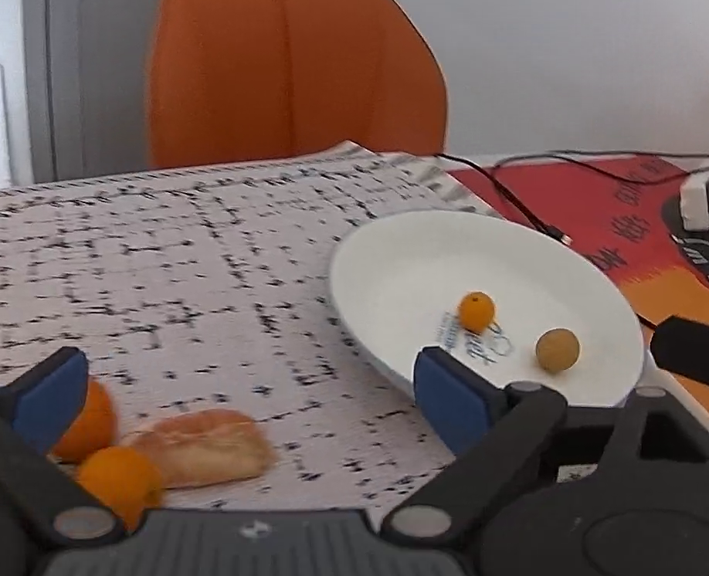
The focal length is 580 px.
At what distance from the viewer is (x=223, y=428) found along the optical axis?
0.834 ft

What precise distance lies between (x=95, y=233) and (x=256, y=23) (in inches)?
18.45

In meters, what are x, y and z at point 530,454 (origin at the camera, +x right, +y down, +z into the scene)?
(0.027, 0.025, 0.082)

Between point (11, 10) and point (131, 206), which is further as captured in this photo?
point (11, 10)

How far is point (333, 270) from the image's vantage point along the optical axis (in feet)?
1.109

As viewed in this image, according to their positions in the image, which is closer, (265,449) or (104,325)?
(265,449)

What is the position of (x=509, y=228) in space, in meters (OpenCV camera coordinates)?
(0.117, -0.042, 0.419)

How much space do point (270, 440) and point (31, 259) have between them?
0.692 feet

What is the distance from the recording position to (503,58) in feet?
3.572

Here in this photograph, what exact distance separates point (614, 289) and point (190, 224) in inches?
12.19

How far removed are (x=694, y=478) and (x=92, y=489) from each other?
0.668 feet

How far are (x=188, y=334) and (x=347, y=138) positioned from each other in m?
0.600

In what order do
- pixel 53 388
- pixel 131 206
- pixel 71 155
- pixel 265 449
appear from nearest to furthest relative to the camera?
pixel 53 388 → pixel 265 449 → pixel 131 206 → pixel 71 155

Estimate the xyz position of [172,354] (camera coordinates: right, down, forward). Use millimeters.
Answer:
(-98, 38, 302)

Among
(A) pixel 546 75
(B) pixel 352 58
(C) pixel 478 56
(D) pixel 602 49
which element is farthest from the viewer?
(C) pixel 478 56

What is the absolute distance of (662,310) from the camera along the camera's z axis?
17.53 inches

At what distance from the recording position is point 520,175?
623 millimetres

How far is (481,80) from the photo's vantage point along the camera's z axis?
1.160 m

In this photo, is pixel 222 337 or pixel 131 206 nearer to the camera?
pixel 222 337

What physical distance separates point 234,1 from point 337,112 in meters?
0.230

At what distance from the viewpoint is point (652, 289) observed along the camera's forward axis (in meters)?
0.470

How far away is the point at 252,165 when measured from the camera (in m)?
0.523

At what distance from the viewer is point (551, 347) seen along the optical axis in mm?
332
